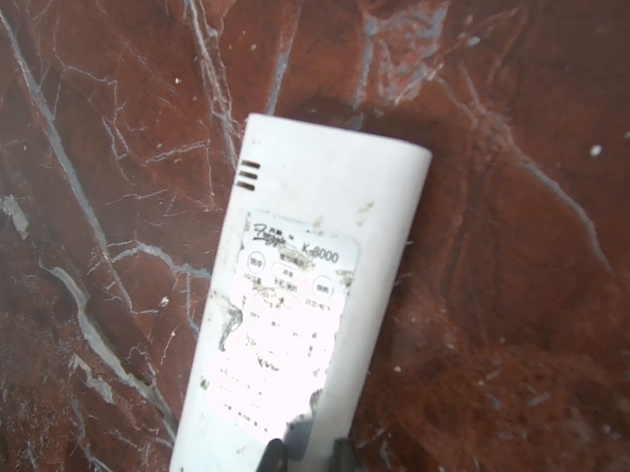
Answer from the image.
**Question:** How deep is the white plastic slab-shaped remote control at 326,190 relative to the fingertips, in the gripper's pointing direction? No need to be exact.
**Answer:** About 24 mm, forward only.

**Question:** What side-to-side motion aligns the claw with the white plastic slab-shaped remote control at 326,190? No need to be exact.
**Answer:** Looks like 7 mm right.

